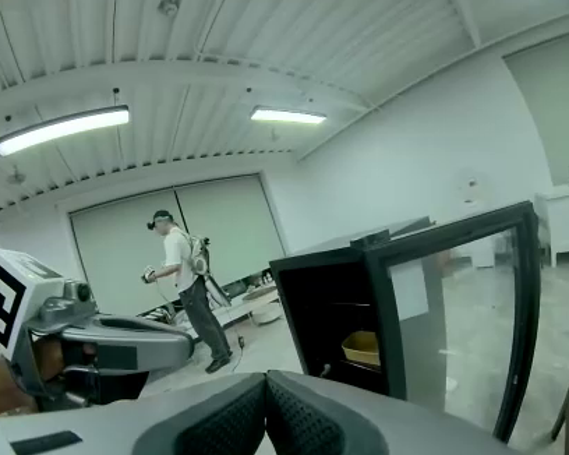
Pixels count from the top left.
Q: What's the distance from my viewpoint to the spot at column 180, row 187?
A: roughly 3.51 m
Q: How far away from the viewer does the spot at column 147, row 313 sit?
A: roughly 2.77 m
Q: What's the distance from my viewpoint to the spot at column 169, row 282?
A: roughly 3.08 m
